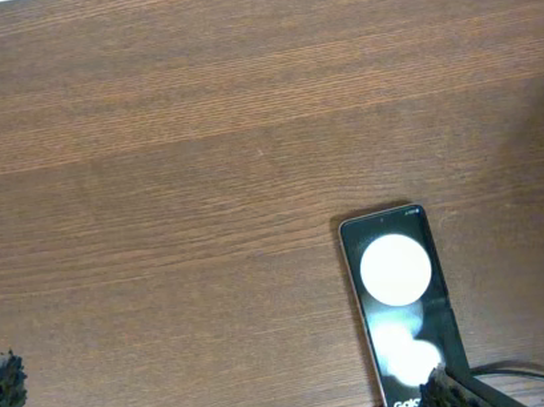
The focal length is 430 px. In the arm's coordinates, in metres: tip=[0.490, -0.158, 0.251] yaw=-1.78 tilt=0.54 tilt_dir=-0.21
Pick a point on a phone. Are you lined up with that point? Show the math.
Phone: pixel (405, 317)
Going straight down, the gripper lands at: (231, 302)
Gap right in the image ≈ 0.137 m
Gap up in the image ≈ -0.010 m
Image right, in the arm's axes = (cos(yaw), sin(yaw)) = (cos(-1.78), sin(-1.78)) = (-0.208, -0.978)
Image up, in the arm's axes = (-sin(yaw), cos(yaw)) = (0.978, -0.208)
Move = gap right * image right + gap up * image up = 0.137 * (-0.208, -0.978) + (-0.010) * (0.978, -0.208) = (-0.038, -0.132) m
Goal = tip + move = (0.490, -0.158) + (-0.038, -0.132) = (0.452, -0.290) m
Length of the move = sqrt((-0.038)^2 + (-0.132)^2) = 0.137 m
Lined up (within 0.02 m)? 0.137 >= 0.02, so no
